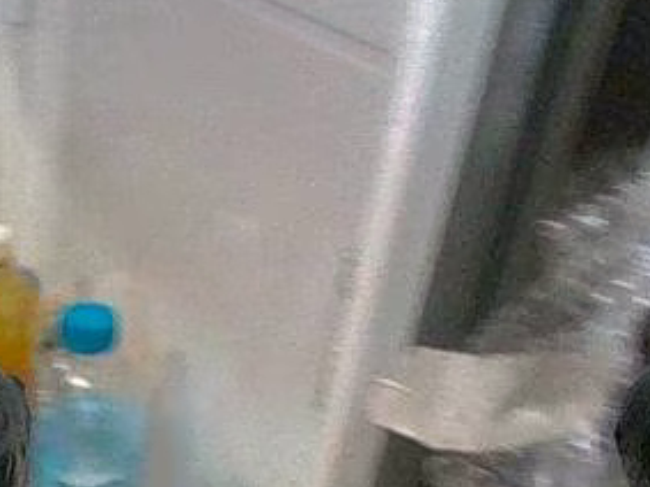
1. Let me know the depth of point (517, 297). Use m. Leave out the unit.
0.335
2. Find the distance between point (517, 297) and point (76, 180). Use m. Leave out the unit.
0.442
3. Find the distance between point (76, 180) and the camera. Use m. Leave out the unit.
0.689
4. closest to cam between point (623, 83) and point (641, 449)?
point (641, 449)
